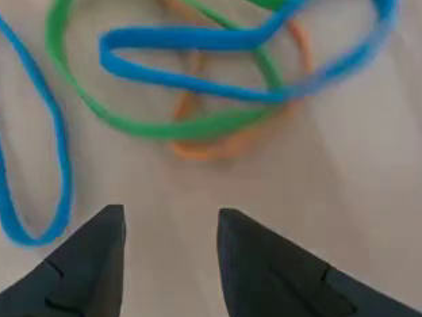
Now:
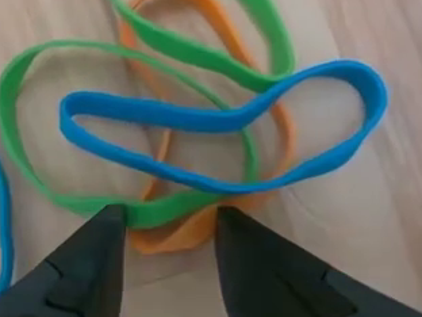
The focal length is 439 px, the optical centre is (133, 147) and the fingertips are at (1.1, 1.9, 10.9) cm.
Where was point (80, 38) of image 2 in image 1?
out of view
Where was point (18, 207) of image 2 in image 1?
[73, 132]
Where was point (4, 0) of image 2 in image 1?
out of view
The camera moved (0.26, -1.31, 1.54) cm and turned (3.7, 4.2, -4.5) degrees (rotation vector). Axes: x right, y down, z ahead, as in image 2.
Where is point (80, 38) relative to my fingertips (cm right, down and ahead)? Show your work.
In image 1: out of view, so can't triangulate
Depth ≈ 10.8 cm
Right of the camera = (x − centre x) × depth / focal length = (80 − 133) × 10.8 / 439 = -1.3 cm
Down from the camera = (y − centre y) × depth / focal length = (38 − 147) × 10.8 / 439 = -2.7 cm
Offset = (right, down, depth) − fingertips = (-1.3, -2.7, 10.8) − (1.1, 1.9, 10.9) = (-2.4, -4.6, -0.1) cm
Would the fingertips close on that exact spot? no
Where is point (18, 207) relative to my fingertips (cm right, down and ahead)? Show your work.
In image 1: (73, 132)
Lens distortion: small
Corrected for the turn = (73, 132) rotated by (-3.7, -4.2, 4.5) degrees = (40, 154)
Shift in y = 154 − 207 = -53 px
Pixels from centre = 154 − 147 = 7 px
Depth = (focal length × move down − pixels from centre × move ahead) / shift = (439 × (-1.31) − 7 × 1.54) / (-53) = (-575.09 − 10.78) / (-53) = -585.87 / (-53) = 11.1 cm
Right of the camera = (x − centre x) × depth / focal length = (18 − 133) × 11.1 / 439 = -2.9 cm
Down from the camera = (y − centre y) × depth / focal length = (207 − 147) × 11.1 / 439 = 1.5 cm
Offset = (right, down, depth) − fingertips = (-2.9, 1.5, 11.1) − (1.1, 1.9, 10.9) = (-4.0, -0.4, 0.2) cm
Would the fingertips close on that exact spot? maybe
